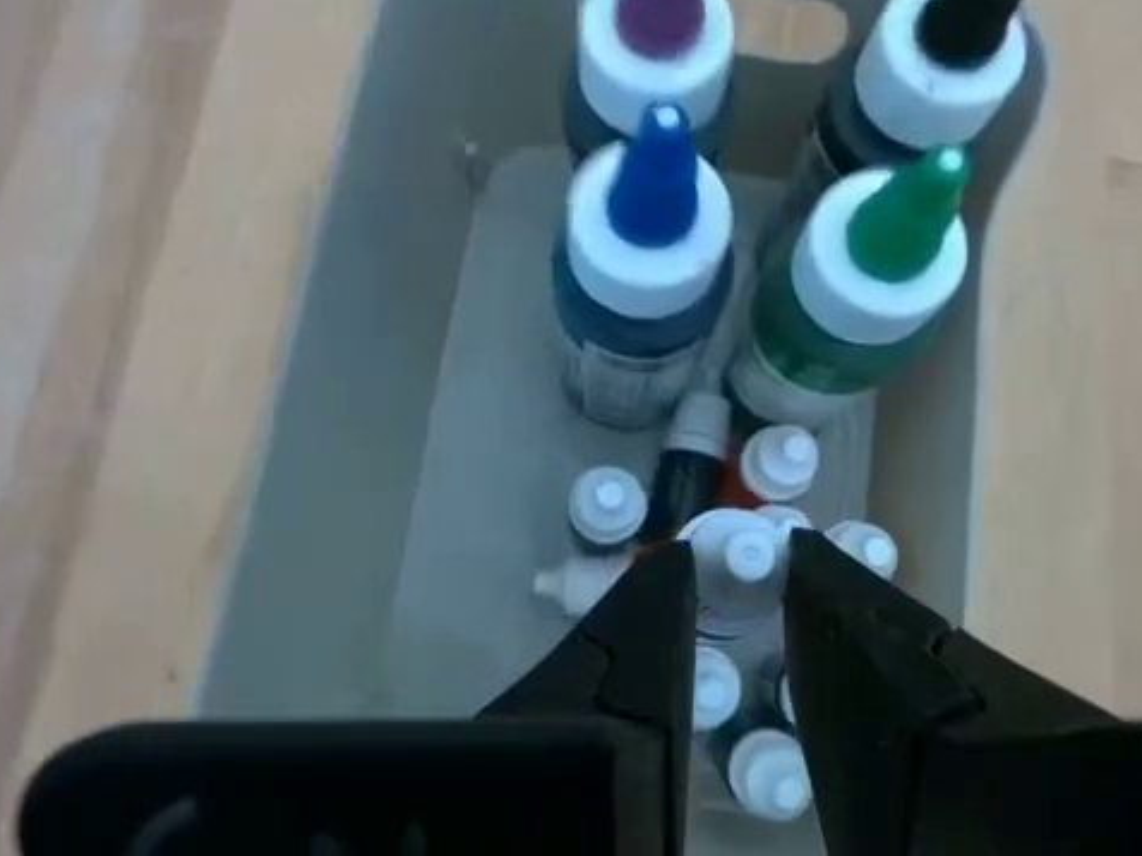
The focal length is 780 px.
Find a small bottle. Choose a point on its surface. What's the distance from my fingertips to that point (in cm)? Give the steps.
Where the fingertips would meet: pixel (737, 560), depth: about 10.9 cm
Small bottle: pixel (605, 499), depth: about 17.1 cm
Ahead = object depth - fingertip depth = 17.1 - 10.9 = 6.2 cm
Right of the fingertips: about -2.3 cm
Down from the fingertips: about -0.3 cm
Distance = sqrt(ahead^2 + right^2 + down^2) = sqrt(6.2^2 + (-2.3)^2 + (-0.3)^2) = 6.6 cm
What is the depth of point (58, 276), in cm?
21.7
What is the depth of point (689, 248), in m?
0.13
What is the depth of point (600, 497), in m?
0.17
